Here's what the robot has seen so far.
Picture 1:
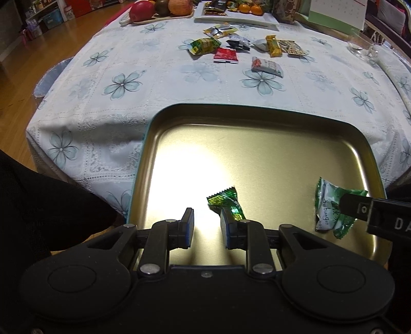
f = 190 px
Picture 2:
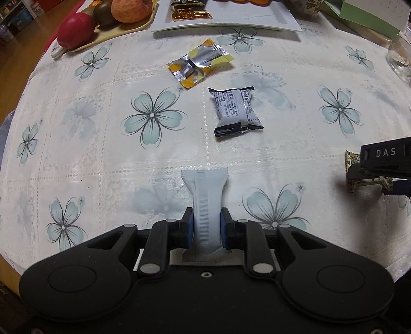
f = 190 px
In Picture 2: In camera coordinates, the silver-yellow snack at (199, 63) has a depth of 216 mm.
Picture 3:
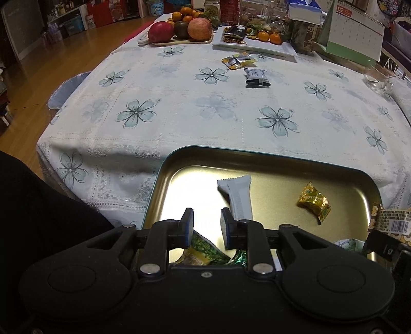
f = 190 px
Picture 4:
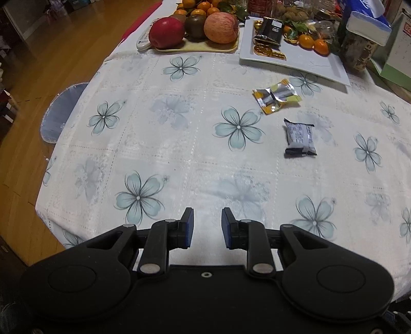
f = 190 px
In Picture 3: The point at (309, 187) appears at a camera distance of 222 mm.
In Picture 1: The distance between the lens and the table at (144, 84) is 301 mm.
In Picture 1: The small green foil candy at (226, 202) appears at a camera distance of 194 mm.
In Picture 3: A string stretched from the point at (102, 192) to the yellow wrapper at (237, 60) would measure 406 mm.
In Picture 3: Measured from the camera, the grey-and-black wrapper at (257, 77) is 351 mm away.
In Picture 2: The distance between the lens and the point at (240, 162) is 197 mm.
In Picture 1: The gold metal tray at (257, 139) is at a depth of 240 mm.
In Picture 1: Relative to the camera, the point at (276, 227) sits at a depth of 193 mm.
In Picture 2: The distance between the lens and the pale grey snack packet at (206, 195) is 160 mm.
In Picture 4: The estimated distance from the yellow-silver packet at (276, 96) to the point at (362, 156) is 192 mm.
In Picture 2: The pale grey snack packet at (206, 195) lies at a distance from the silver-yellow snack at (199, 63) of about 165 mm.
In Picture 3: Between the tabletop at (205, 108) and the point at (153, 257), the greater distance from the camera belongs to the tabletop at (205, 108).
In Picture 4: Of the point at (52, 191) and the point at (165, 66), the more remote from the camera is the point at (165, 66).
